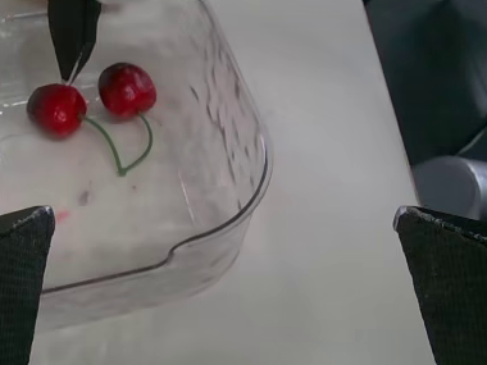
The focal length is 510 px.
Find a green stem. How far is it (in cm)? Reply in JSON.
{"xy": [122, 169], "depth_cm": 27.2}
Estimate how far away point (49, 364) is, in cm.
21.9
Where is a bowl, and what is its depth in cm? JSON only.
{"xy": [145, 237], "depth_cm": 25.3}
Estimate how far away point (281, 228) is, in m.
0.259
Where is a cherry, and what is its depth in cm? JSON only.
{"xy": [57, 105], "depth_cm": 26.8}
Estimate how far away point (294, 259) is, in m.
0.250
